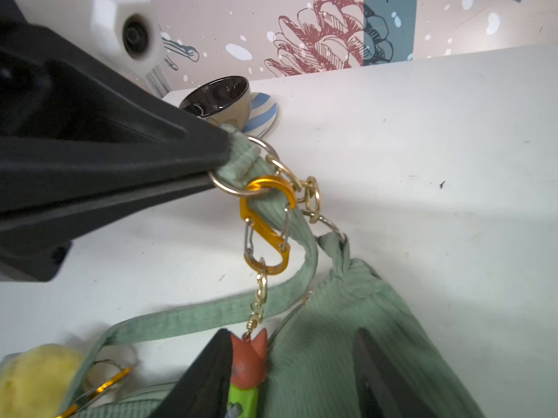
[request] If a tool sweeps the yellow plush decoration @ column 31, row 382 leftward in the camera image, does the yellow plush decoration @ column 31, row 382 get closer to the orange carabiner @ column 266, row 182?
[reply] no
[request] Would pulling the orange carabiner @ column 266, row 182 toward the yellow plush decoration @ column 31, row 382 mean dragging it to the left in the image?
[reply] yes
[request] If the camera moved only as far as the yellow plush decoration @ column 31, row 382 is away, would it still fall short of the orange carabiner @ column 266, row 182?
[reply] no
